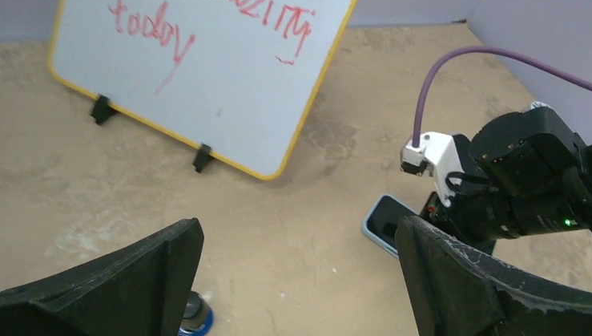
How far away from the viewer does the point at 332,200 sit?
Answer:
Roughly 47.9 centimeters.
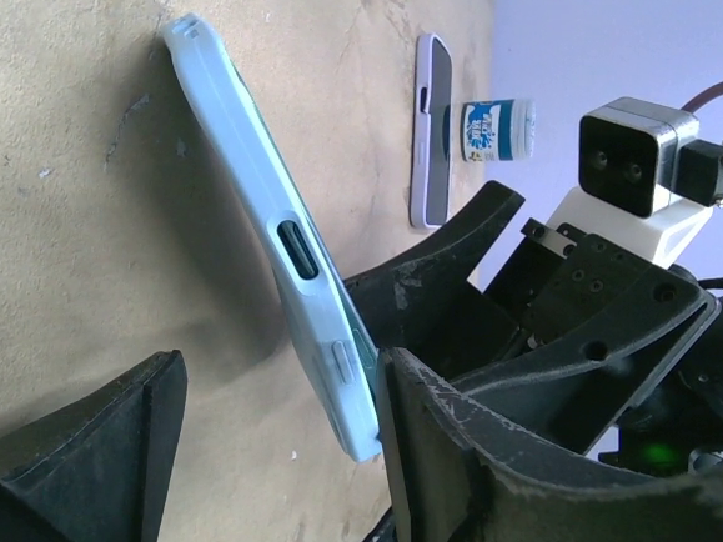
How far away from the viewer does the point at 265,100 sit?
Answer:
Roughly 21.9 centimeters.
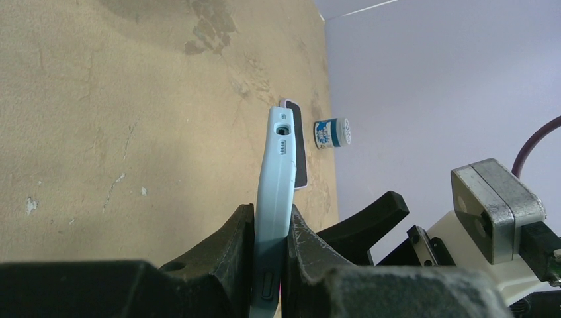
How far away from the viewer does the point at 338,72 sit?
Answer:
Roughly 83.0 centimeters.
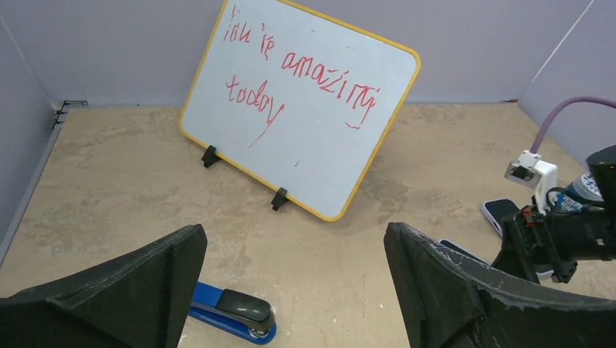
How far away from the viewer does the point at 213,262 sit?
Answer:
Roughly 43.7 centimeters.
